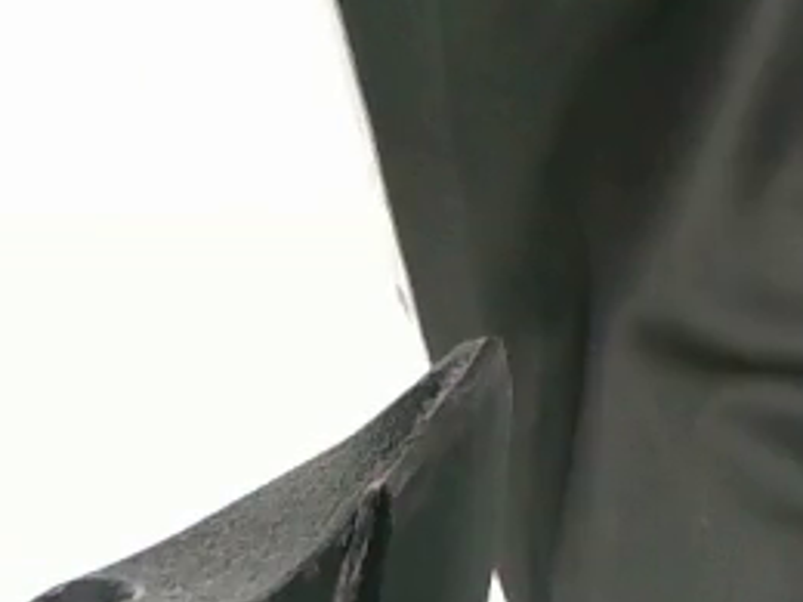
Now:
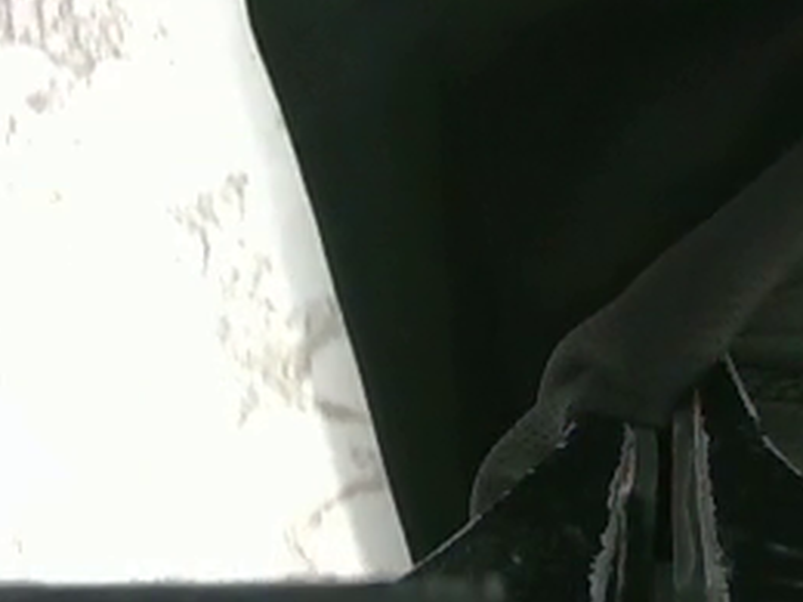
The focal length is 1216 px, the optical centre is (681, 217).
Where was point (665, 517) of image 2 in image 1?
on the gripper
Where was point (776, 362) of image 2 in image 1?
moved
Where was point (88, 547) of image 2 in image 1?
out of view
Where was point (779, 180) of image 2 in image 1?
moved
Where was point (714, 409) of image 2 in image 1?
on the gripper
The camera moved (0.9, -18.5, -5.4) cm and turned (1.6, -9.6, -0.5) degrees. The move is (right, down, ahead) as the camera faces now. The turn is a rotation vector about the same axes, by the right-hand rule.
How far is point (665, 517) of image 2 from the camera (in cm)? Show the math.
In image 1: it moves with the camera, so can't triangulate
Depth by eye ~ 9.6 cm
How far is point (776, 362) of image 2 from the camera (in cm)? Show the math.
In image 1: it moved, so can't triangulate
Depth by eye ~ 15.8 cm
